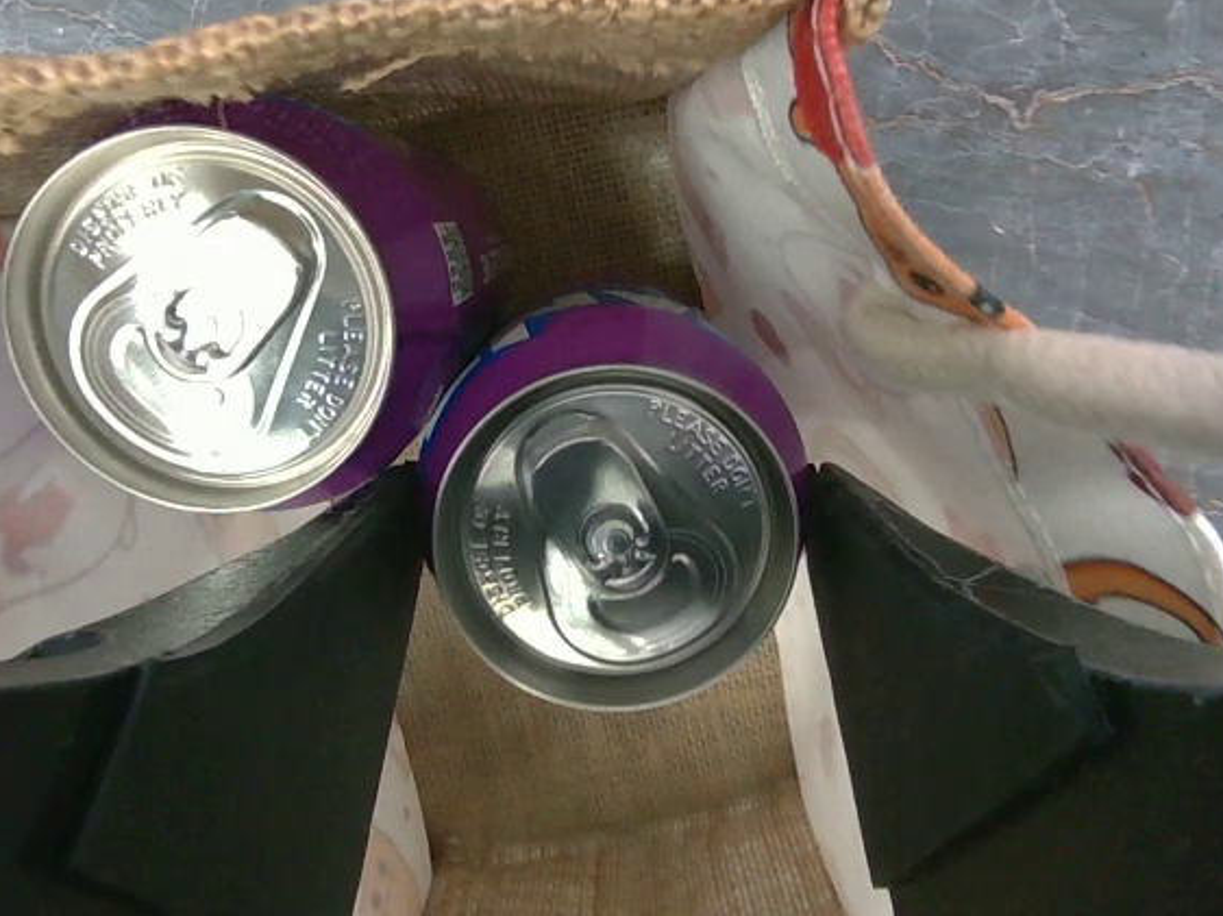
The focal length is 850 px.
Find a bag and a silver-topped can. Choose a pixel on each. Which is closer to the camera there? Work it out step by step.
Bag: at (712, 801), depth ≈ 26.3 cm
Silver-topped can: at (614, 460), depth ≈ 12.1 cm
Comparison: 12.1 < 26.3
Closer: silver-topped can
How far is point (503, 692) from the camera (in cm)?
25.3
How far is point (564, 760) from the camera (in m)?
0.258
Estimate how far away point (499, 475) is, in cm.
12.3
